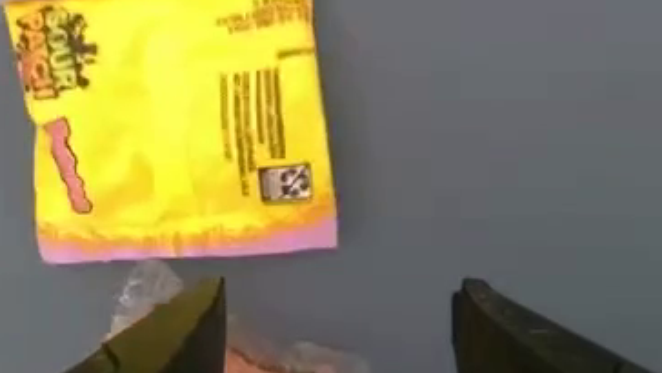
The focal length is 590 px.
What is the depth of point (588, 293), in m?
0.14
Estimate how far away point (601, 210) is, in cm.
14.1
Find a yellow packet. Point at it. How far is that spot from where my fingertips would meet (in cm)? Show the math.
Where the fingertips would meet: pixel (346, 298), depth ≈ 10.9 cm
Yellow packet: pixel (166, 57), depth ≈ 14.0 cm
Forward = object depth - fingertip depth = 14.0 - 10.9 = 3.1 cm
Right of the fingertips ≈ -4.0 cm
Down from the fingertips ≈ -5.2 cm
Total distance = √(forward² + right² + down²) = √(3.1² + (-4.0)² + (-5.2)²) = 7.3 cm
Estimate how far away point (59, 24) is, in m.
0.14
